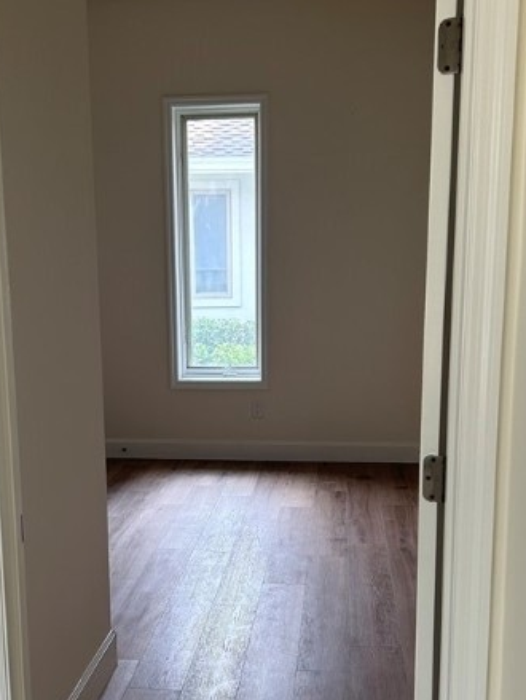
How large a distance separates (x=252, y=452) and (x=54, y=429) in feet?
11.8

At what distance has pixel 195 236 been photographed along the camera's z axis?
5963mm

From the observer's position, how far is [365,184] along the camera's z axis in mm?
5633

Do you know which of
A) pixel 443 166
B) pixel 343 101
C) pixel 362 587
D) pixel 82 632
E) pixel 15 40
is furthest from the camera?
pixel 343 101

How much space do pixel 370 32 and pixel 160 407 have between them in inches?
107

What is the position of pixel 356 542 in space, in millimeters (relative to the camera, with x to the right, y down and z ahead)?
(465, 964, 4360)

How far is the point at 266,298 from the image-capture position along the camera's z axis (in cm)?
582

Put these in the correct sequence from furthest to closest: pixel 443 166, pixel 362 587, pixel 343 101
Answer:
pixel 343 101 > pixel 362 587 > pixel 443 166

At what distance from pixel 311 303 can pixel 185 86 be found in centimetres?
159

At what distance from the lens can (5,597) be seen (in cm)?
163

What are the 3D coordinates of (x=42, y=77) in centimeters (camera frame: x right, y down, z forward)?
(-60, -74, 244)

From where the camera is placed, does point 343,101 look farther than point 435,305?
Yes

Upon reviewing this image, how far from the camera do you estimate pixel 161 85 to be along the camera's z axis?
5.75 m

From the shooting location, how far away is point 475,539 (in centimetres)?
153

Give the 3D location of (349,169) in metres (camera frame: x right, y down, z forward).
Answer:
(0.54, -1.12, 5.64)

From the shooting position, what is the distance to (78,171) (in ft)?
8.94

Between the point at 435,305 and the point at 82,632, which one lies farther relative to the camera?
the point at 82,632

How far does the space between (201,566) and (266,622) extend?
2.27 feet

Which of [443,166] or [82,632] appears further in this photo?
[82,632]

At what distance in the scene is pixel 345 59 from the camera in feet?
18.3

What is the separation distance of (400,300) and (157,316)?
161 cm

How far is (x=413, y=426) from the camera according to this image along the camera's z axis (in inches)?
228

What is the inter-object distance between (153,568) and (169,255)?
245 cm
